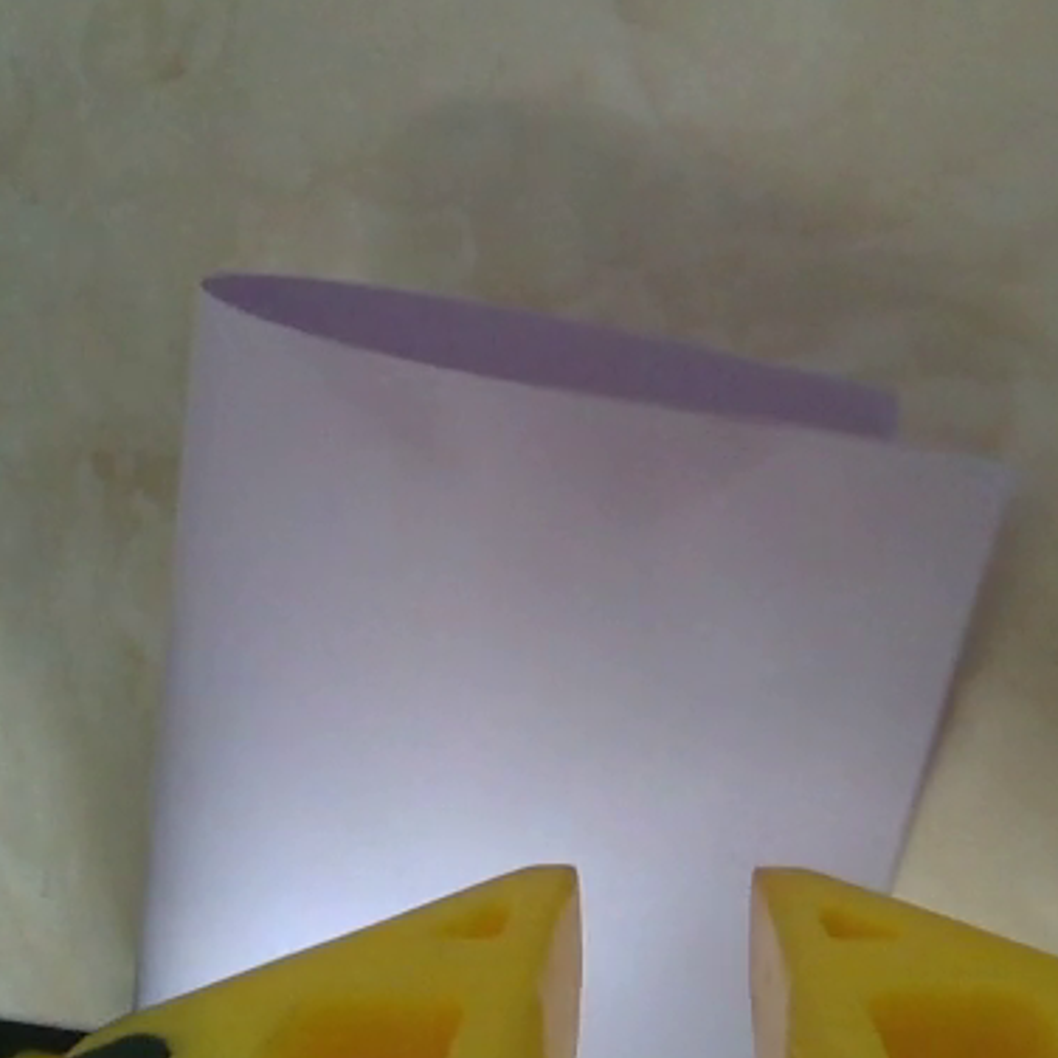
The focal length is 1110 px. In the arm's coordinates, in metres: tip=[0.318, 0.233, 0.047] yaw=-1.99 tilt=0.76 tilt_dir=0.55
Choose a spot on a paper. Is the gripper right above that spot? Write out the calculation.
Paper: pixel (738, 654)
Spot straight below the gripper: (837, 827)
Gap right in the picture ≈ -0.008 m
Gap up in the picture ≈ 0.018 m
Picture right, in the arm's axes = (cos(yaw), sin(yaw)) = (cos(-1.99), sin(-1.99)) = (-0.407, -0.913)
Picture up, in the arm's axes = (-sin(yaw), cos(yaw)) = (0.913, -0.407)
Move = gap right × picture right + gap up × picture up = -0.008 × (-0.407, -0.913) + 0.018 × (0.913, -0.407) = (0.020, 0.000) m
New position = tip + move = (0.318, 0.233) + (0.020, 0.000) = (0.338, 0.233) m
Distance to move = √(0.020² + 0.000²) = 0.02000 m
Lined up (within 0.02 m)? 0.02000 ≥ 0.02, so no
